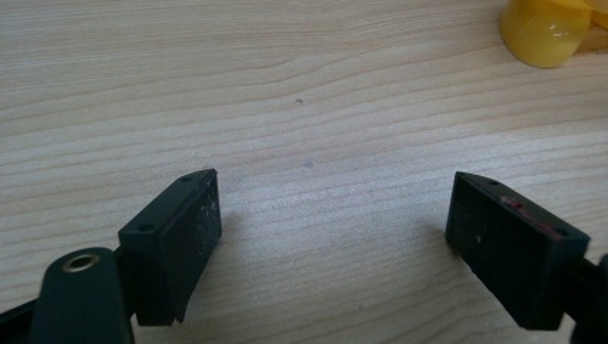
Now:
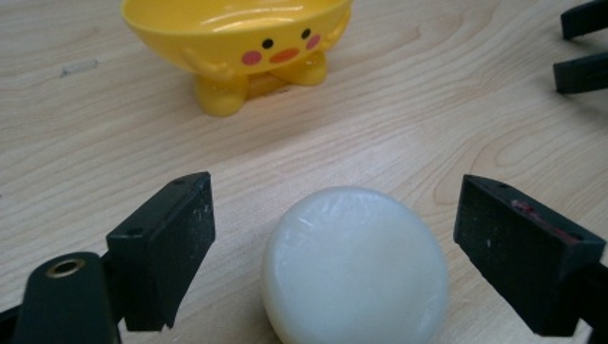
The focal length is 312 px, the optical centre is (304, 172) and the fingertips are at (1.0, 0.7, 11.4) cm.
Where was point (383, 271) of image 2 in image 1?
out of view
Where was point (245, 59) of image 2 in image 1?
out of view
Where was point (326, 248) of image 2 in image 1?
out of view
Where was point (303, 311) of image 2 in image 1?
out of view
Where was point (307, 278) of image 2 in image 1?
out of view
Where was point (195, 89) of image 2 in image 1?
[507, 27]
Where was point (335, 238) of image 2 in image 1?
out of view
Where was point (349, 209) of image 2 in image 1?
out of view
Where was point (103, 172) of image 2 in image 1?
[406, 102]
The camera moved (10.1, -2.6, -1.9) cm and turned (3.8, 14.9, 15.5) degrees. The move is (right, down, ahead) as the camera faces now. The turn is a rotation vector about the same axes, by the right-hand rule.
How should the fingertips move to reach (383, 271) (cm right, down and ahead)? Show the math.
Same point in image 1: out of view, so can't triangulate
Depth ~ 10.7 cm
Right of the camera = (x - centre x) * depth / focal length = (383 - 304) * 10.7 / 312 = 2.7 cm
Down from the camera = (y - centre y) * depth / focal length = (271 - 172) * 10.7 / 312 = 3.4 cm
Offset = (right, down, depth) - fingertips = (2.7, 3.4, 10.7) - (1.0, 0.7, 11.4) = (1.7, 2.7, -0.7) cm
Would the fingertips close on that exact spot? no
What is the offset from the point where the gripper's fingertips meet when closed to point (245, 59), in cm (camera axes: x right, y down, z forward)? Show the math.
Same point in image 1: out of view, so can't triangulate
Depth ~ 15.3 cm
Right of the camera = (x - centre x) * depth / focal length = (245 - 304) * 15.3 / 312 = -2.9 cm
Down from the camera = (y - centre y) * depth / focal length = (59 - 172) * 15.3 / 312 = -5.5 cm
Offset = (right, down, depth) - fingertips = (-2.9, -5.5, 15.3) - (1.0, 0.7, 11.4) = (-3.9, -6.2, 3.9) cm
Would the fingertips close on that exact spot? no
